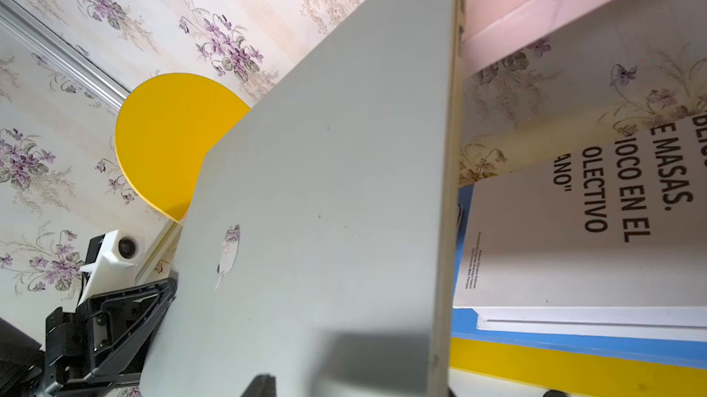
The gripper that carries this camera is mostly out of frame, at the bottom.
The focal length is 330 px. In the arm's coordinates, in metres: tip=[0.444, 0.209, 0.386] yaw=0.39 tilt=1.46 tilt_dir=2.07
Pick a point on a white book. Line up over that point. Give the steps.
White book: pixel (625, 219)
Going straight down, the gripper lands at: (341, 392)
Offset right in the image ≈ 0.119 m
Offset up in the image ≈ 0.153 m
Image right, in the arm's axes = (cos(yaw), sin(yaw)) = (cos(0.39), sin(0.39)) = (0.925, 0.380)
Image up, in the arm's axes = (-sin(yaw), cos(yaw)) = (-0.380, 0.925)
Move = offset right × image right + offset up × image up = 0.119 × (0.925, 0.380) + 0.153 × (-0.380, 0.925) = (0.052, 0.187) m
New position = tip + move = (0.444, 0.209) + (0.052, 0.187) = (0.496, 0.396) m
Length of the move = √(0.052² + 0.187²) = 0.194 m
Lined up before the move (within 0.02 m)? 0.194 ≥ 0.02, so no
